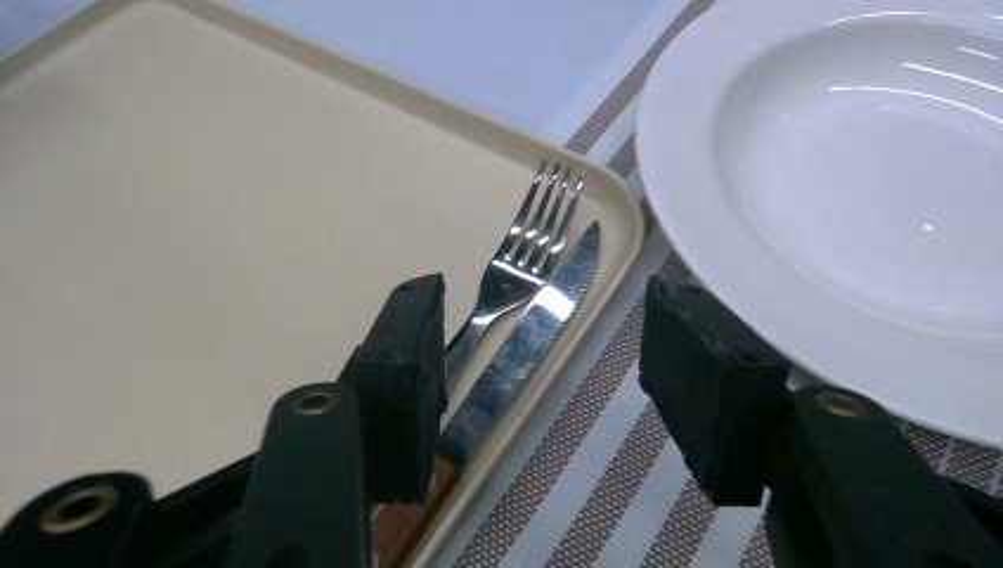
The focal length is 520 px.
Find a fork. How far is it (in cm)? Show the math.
Location: (521, 266)
Opposite edges: (489, 267), (535, 291)
Size in pixels = sqrt((535 - 489)^2 + (291 - 267)^2) = 52 px
Physical size ≈ 2.1 cm
Distance from the camera = focal length * physical size / size in pixels = 520 * 2.1 / 52 = 21.0 cm
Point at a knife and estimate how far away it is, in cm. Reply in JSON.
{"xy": [403, 521], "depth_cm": 15.3}
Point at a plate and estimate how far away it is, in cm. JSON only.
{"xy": [819, 114], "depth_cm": 21.9}
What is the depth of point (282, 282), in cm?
21.5
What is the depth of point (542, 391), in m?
0.169
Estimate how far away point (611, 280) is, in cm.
19.2
